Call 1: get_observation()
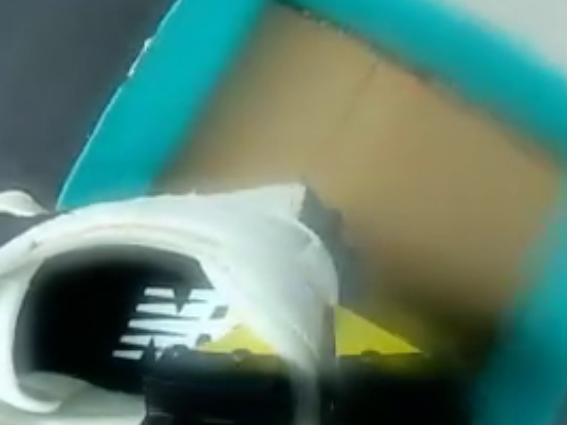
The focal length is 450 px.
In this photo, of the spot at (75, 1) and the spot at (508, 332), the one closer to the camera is the spot at (508, 332).
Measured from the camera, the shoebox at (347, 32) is 43.3 centimeters away.
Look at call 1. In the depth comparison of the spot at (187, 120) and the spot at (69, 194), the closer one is the spot at (69, 194).
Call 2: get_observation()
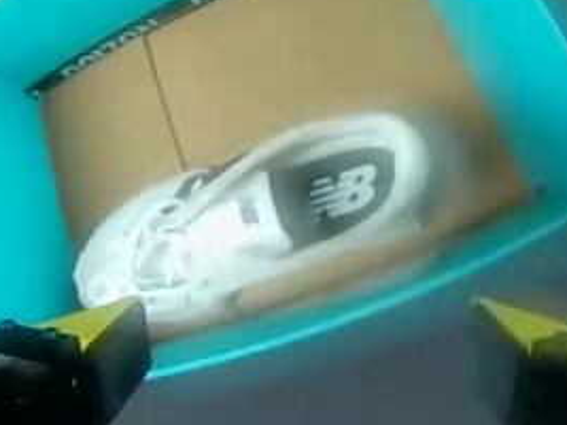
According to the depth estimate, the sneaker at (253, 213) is 26.4 centimeters from the camera.
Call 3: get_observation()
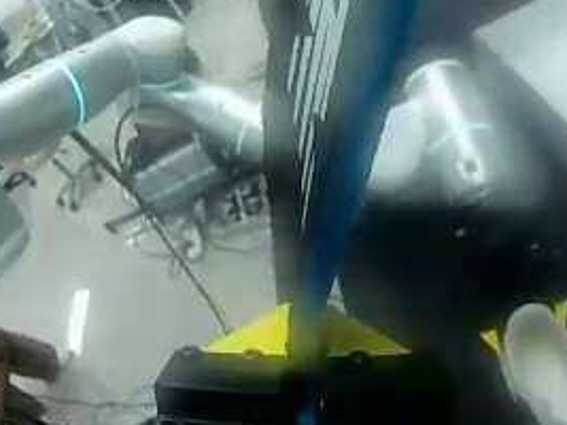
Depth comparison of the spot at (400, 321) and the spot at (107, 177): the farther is the spot at (107, 177).
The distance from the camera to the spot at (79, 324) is 214.6 centimeters.
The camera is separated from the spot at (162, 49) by 61.3 centimeters.
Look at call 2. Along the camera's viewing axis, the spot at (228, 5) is 37.1 centimeters out.
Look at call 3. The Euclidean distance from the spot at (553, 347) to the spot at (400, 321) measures 23.5 centimeters.
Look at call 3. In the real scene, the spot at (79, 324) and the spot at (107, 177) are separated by 108.9 centimeters, point to point.
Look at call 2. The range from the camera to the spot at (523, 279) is 31.9 centimeters.
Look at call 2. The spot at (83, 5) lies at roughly 31.3 centimeters from the camera.
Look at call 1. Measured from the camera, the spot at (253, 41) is 44.7 centimeters away.
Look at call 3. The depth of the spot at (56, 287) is 243.3 centimeters.
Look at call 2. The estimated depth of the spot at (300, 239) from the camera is 26.9 centimeters.
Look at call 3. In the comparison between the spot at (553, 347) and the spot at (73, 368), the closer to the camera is the spot at (553, 347).
